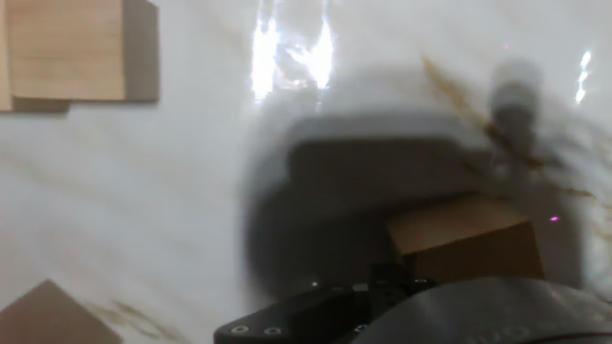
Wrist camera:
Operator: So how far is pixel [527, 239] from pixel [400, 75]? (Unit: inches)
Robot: 4.3in
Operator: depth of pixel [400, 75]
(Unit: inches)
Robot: 9.4in
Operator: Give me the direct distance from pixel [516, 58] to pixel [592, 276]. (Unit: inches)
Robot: 5.4in
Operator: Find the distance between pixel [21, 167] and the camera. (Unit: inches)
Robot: 9.7in
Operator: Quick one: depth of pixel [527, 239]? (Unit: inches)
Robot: 6.9in
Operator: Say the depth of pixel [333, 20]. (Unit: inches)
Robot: 9.3in
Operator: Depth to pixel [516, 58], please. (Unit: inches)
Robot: 9.4in
